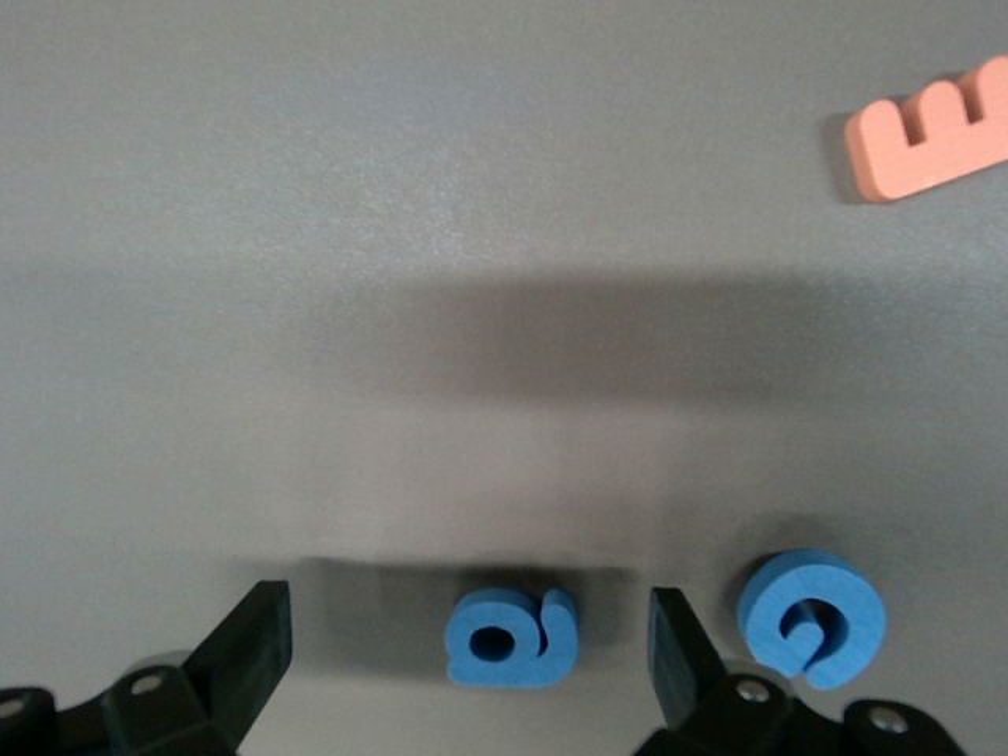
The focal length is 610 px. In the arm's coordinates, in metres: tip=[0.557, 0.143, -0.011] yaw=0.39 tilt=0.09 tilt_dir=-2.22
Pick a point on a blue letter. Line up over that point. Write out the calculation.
Blue letter: at (511, 638)
Spot straight below the gripper: (470, 615)
Error right in the image: about 0.012 m
Error up in the image: about -0.003 m
Image right, in the arm's axes = (cos(yaw), sin(yaw)) = (cos(0.39), sin(0.39)) = (0.925, 0.380)
Image up, in the arm's axes = (-sin(yaw), cos(yaw)) = (-0.380, 0.925)
Move = error right * image right + error up * image up = 0.012 * (0.925, 0.380) + (-0.003) * (-0.380, 0.925) = (0.012, 0.002) m
Goal = tip + move = (0.557, 0.143) + (0.012, 0.002) = (0.569, 0.145) m
Distance to move = sqrt(0.012^2 + 0.002^2) = 0.012 m
Already lined up (within 0.02 m)? 0.012 < 0.02, so yes
